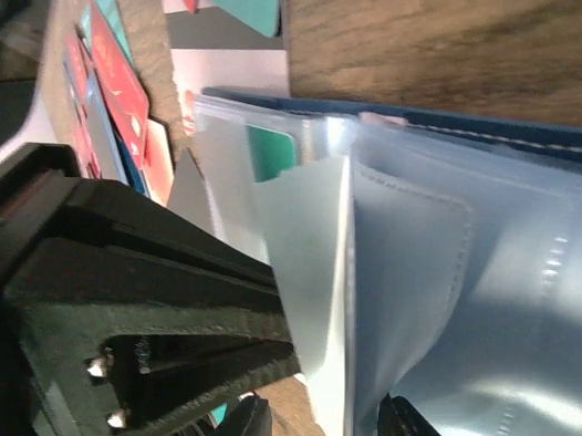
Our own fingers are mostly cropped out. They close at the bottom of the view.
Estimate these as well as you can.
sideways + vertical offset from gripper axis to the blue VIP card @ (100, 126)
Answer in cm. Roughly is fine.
left by 16 cm, up by 3 cm
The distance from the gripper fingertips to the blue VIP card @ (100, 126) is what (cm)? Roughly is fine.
29 cm
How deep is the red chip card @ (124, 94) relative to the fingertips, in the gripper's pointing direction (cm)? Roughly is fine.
19 cm
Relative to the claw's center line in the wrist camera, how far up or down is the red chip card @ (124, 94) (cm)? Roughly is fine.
up by 6 cm
